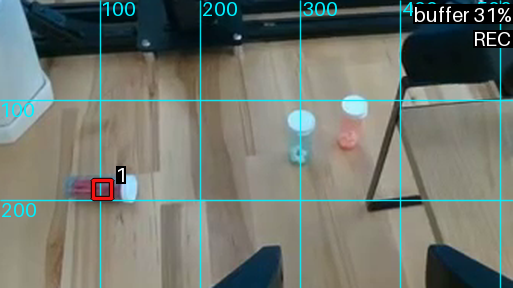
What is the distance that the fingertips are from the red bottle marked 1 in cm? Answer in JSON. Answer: {"answer_cm": 42.1}
